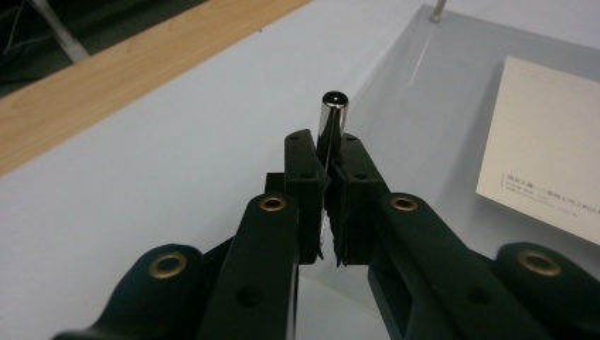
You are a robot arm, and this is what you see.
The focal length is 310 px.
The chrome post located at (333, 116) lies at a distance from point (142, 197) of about five inches.
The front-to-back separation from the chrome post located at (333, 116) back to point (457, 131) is four inches.
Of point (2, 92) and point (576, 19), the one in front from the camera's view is point (576, 19).
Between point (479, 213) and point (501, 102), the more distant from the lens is point (501, 102).
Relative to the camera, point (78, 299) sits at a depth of five inches.
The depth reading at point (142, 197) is six inches.
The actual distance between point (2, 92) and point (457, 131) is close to sixty-three inches.
